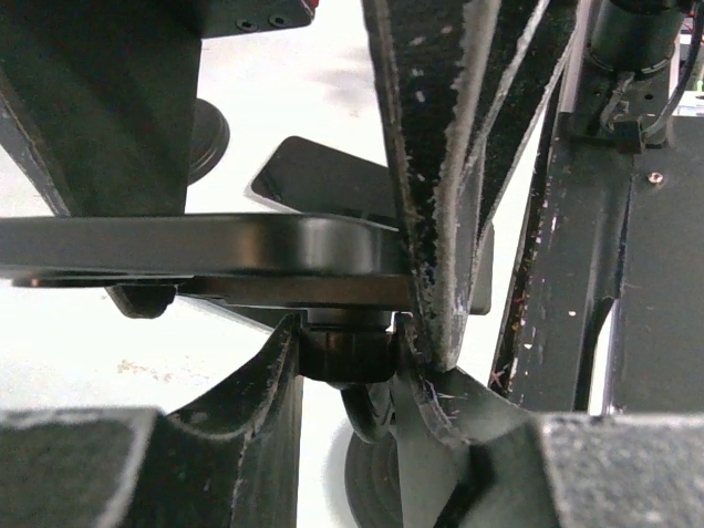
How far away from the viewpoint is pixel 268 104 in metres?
0.484

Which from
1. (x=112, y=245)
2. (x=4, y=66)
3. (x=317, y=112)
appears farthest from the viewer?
(x=317, y=112)

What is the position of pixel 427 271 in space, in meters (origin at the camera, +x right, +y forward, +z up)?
(0.012, 0.076, -0.001)

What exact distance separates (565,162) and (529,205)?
0.161ft

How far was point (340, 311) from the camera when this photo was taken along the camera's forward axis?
0.110 m

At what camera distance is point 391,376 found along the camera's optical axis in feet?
0.305

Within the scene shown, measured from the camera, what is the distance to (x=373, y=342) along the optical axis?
0.111m

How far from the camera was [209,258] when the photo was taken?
60 millimetres

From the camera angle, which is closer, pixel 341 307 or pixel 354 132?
pixel 341 307

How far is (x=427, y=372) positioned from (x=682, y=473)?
65mm

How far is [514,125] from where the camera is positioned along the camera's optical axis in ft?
0.317

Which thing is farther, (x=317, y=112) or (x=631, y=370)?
(x=317, y=112)

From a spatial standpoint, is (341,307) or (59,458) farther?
(341,307)

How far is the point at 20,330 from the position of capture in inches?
16.18

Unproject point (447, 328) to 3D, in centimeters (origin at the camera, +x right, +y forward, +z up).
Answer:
(1.7, 8.3, -1.1)

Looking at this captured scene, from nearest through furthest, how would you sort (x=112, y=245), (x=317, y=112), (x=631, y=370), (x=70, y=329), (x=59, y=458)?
1. (x=59, y=458)
2. (x=112, y=245)
3. (x=631, y=370)
4. (x=70, y=329)
5. (x=317, y=112)

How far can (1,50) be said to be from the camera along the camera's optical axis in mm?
85

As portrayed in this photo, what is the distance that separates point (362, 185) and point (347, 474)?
0.225 m

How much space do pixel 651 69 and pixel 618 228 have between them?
146mm

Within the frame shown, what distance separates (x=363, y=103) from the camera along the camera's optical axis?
45.8cm

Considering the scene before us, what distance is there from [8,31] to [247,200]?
34.5 cm

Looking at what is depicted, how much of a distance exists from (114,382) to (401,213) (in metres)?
0.366

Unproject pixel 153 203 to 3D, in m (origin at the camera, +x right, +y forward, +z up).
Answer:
(-0.050, 0.121, 0.015)
